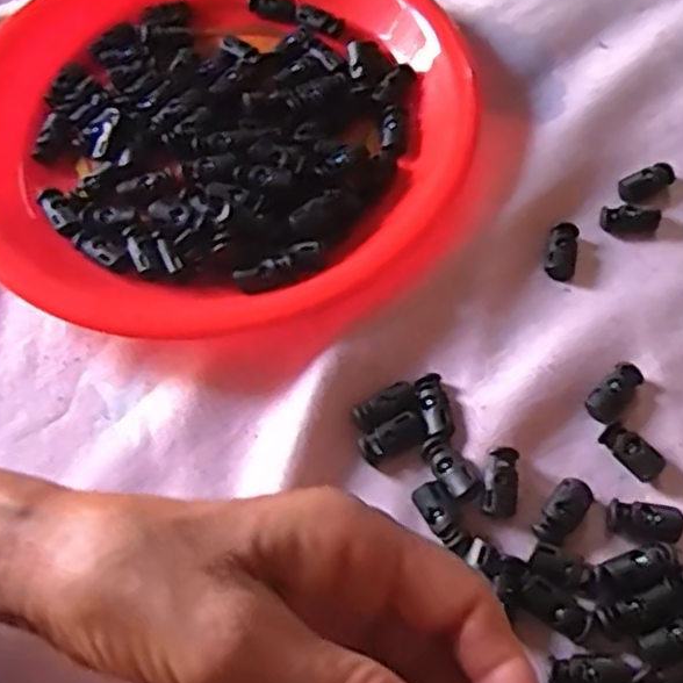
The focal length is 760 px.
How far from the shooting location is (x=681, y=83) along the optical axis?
39.9 centimetres

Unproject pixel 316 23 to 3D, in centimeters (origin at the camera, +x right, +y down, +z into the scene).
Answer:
(-1.4, -17.8, 42.4)

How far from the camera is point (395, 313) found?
33.2 centimetres

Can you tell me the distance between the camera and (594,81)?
40.0cm

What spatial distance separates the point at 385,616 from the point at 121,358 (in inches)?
7.14

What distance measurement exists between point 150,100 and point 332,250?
133 mm

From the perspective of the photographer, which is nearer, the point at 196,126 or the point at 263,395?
the point at 263,395

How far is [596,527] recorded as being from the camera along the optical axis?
11.74 inches

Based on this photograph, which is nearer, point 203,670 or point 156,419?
point 203,670

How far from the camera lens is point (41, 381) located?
344mm

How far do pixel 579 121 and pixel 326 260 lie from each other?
0.15 metres

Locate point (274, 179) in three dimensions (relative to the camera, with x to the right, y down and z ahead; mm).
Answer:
(-31, -77, 359)

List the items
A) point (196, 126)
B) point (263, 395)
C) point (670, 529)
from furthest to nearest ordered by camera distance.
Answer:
point (196, 126)
point (263, 395)
point (670, 529)

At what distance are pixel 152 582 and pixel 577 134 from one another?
0.30m

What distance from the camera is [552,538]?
0.29 meters

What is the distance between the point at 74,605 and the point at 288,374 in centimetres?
15.4

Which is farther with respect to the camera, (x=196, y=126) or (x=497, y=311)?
(x=196, y=126)

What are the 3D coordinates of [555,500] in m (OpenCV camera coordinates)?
(0.084, 0.062, 0.297)

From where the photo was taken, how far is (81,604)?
0.19m

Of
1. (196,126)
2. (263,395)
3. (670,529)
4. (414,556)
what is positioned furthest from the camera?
(196,126)

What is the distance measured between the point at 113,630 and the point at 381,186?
0.25 meters

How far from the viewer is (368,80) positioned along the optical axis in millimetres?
397

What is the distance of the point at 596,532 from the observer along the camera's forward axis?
0.30 metres
